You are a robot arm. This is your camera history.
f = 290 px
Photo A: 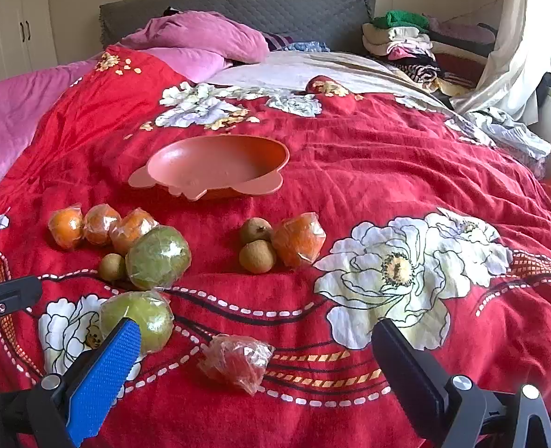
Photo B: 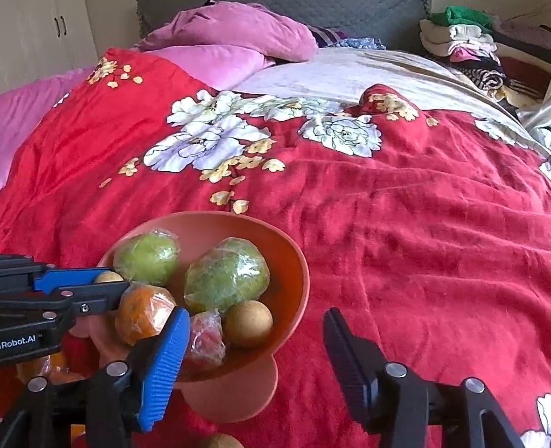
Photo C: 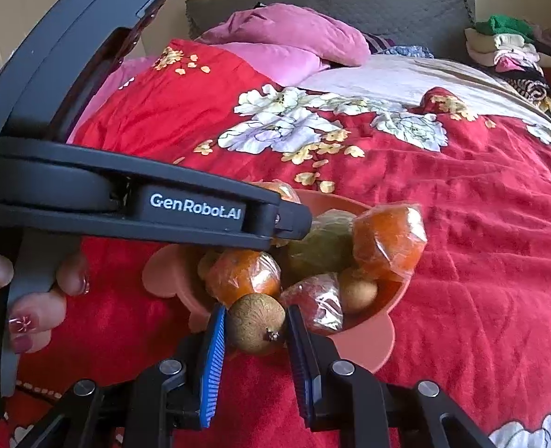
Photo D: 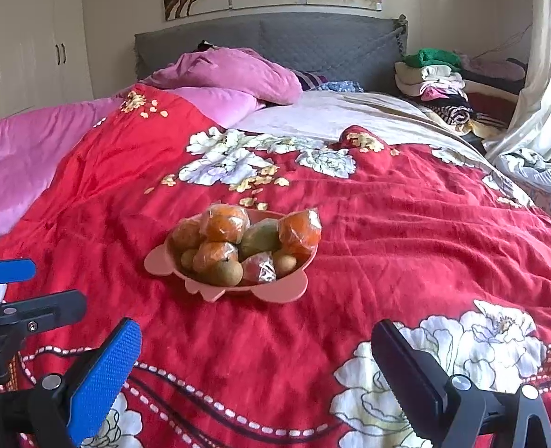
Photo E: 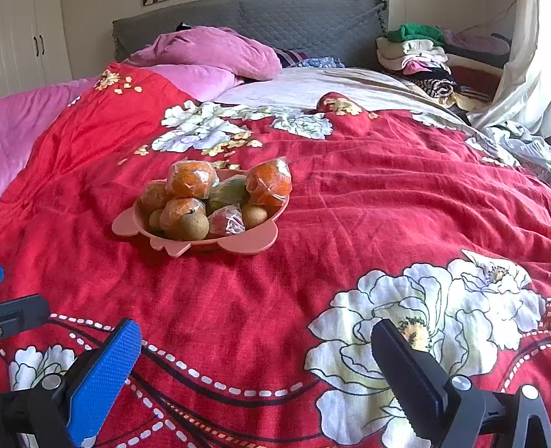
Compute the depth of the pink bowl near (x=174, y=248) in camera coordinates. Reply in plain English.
It's roughly 8.2 inches from the lens.
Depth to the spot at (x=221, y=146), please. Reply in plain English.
Somewhere near 15.5 inches.
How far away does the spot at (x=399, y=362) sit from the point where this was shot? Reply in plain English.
The spot at (x=399, y=362) sits about 3.2 inches away.
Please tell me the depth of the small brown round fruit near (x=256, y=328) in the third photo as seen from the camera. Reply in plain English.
Maybe 4.0 inches.
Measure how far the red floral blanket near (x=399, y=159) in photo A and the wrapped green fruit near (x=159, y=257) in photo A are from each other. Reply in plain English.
It comes to 11.4 inches.
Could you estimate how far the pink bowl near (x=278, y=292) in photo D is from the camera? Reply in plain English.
Somewhere near 8.7 inches.
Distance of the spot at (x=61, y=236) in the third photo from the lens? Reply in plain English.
3.1 inches, roughly.
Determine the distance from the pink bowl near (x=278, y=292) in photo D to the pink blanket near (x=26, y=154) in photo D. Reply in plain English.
That's roughly 20.7 inches.
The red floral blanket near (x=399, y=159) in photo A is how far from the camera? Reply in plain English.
Somewhere near 12.8 inches.
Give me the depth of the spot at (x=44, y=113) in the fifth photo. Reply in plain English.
The spot at (x=44, y=113) in the fifth photo sits about 15.3 inches away.
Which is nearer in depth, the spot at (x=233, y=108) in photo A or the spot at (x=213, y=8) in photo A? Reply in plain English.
The spot at (x=233, y=108) in photo A.
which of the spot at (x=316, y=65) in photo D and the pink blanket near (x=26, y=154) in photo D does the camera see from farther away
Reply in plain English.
Looks like the spot at (x=316, y=65) in photo D.
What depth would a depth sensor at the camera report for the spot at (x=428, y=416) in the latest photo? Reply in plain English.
It's about 2.3 inches away.
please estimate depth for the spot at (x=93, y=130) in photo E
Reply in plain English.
Roughly 16.7 inches from the viewpoint.
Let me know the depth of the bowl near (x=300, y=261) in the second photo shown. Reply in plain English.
Estimated at 6.6 inches.
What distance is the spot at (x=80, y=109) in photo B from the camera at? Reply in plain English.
Roughly 13.4 inches.
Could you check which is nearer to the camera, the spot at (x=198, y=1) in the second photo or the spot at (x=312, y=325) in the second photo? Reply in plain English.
the spot at (x=312, y=325) in the second photo
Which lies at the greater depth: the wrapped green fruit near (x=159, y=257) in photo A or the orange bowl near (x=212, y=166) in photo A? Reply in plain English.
That's the orange bowl.
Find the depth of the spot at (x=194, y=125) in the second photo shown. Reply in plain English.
15.8 inches, roughly.
